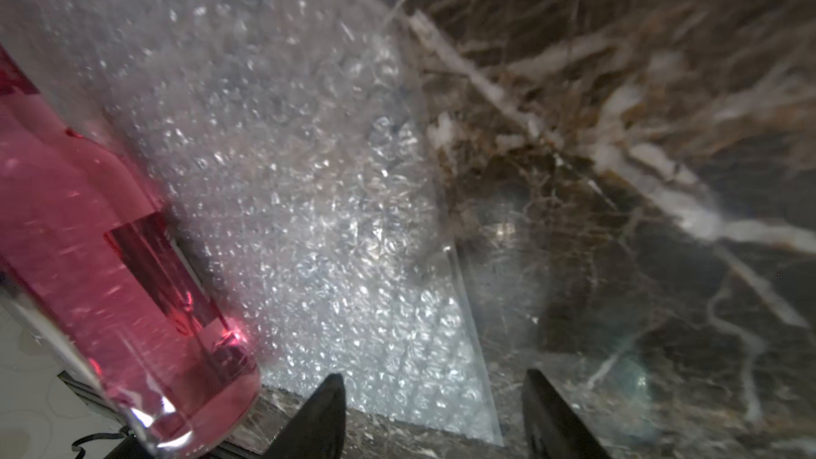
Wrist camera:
Q: Tell me if the bubble wrap sheet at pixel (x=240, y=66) is further right than the fingers.
A: No
Q: Tell me if the bottle is further right than the fingers.
A: No
Q: If the hand keeps moving straight where it points, how far until the fingertips are level with the bottle? Tell me briefly.
A: Still 42 millimeters.
Q: I'm the arm. In my wrist camera, how far is the bubble wrap sheet above or below where I'm pointing? Tell me briefly.
A: It's 84 millimeters up.
